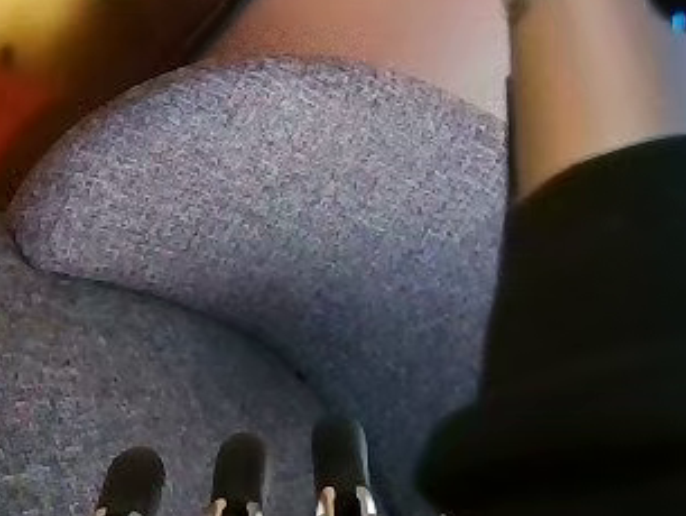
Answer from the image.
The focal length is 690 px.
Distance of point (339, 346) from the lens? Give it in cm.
76.1 cm

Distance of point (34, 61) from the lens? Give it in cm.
98.2 cm

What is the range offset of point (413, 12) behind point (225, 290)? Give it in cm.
34.3 cm

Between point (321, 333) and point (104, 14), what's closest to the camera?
point (321, 333)

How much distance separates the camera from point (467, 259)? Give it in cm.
74.6 cm

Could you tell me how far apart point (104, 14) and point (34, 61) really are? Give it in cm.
12.1 cm

